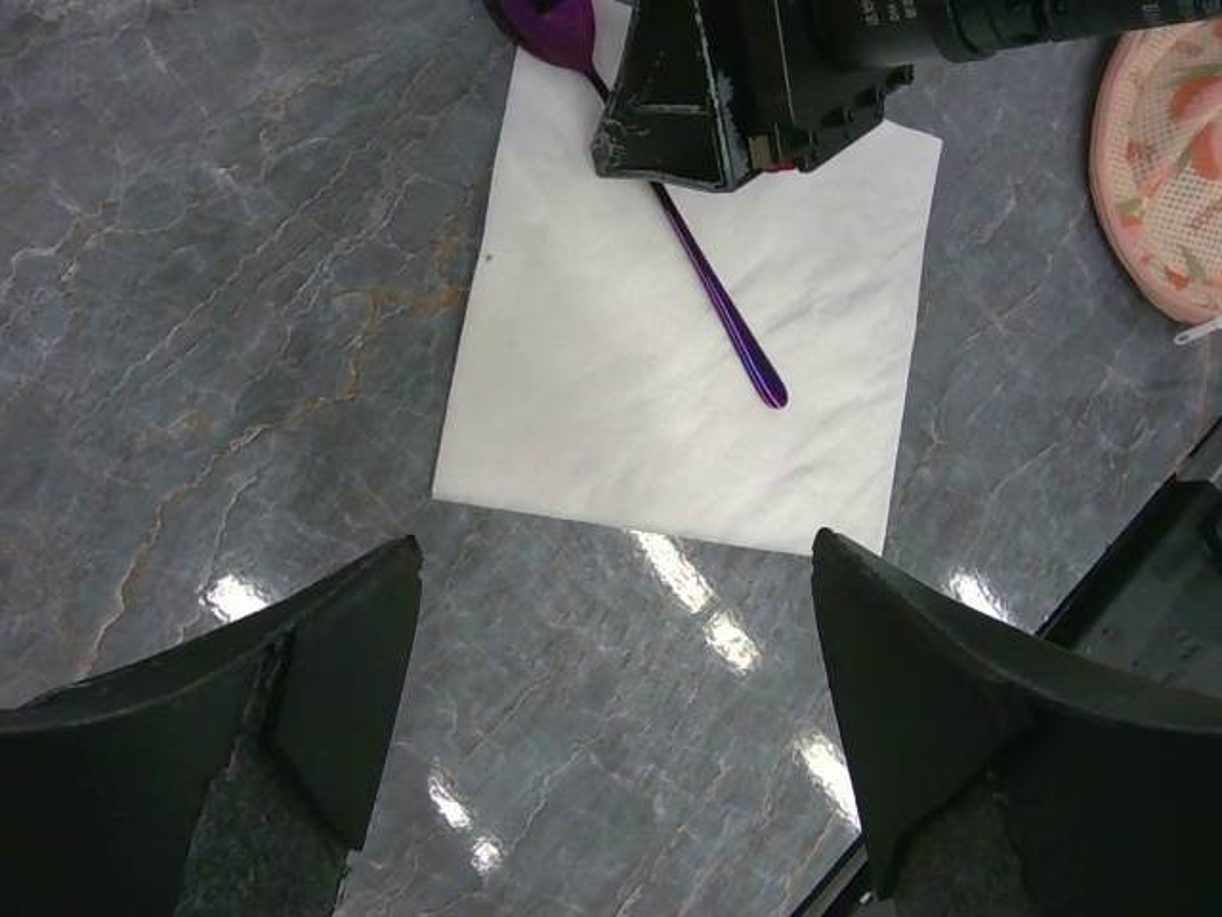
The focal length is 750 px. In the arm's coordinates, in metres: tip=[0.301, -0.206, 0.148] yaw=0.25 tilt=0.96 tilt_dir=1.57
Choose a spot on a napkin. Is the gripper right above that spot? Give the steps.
Napkin: pixel (604, 402)
Spot straight below the gripper: (496, 525)
Error right in the image ≈ 0.042 m
Error up in the image ≈ 0.047 m
Image right, in the arm's axes = (cos(yaw), sin(yaw)) = (cos(0.25), sin(0.25)) = (0.969, 0.247)
Image up, in the arm's axes = (-sin(yaw), cos(yaw)) = (-0.247, 0.969)
Move = error right × image right + error up × image up = 0.042 × (0.969, 0.247) + 0.047 × (-0.247, 0.969) = (0.029, 0.056) m
New position = tip + move = (0.301, -0.206) + (0.029, 0.056) = (0.330, -0.150) m
Distance to move = √(0.029² + 0.056²) = 0.063 m
Lined up (within 0.02 m)? 0.063 ≥ 0.02, so no
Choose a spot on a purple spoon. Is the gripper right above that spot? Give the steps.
Purple spoon: pixel (554, 29)
Spot straight below the gripper: (496, 525)
Error right in the image ≈ 0.018 m
Error up in the image ≈ 0.182 m
Image right, in the arm's axes = (cos(yaw), sin(yaw)) = (cos(0.25), sin(0.25)) = (0.969, 0.247)
Image up, in the arm's axes = (-sin(yaw), cos(yaw)) = (-0.247, 0.969)
Move = error right × image right + error up × image up = 0.018 × (0.969, 0.247) + 0.182 × (-0.247, 0.969) = (-0.028, 0.181) m
New position = tip + move = (0.301, -0.206) + (-0.028, 0.181) = (0.273, -0.025) m
Distance to move = √((-0.028)² + 0.181²) = 0.183 m
Lined up (within 0.02 m)? 0.183 ≥ 0.02, so no
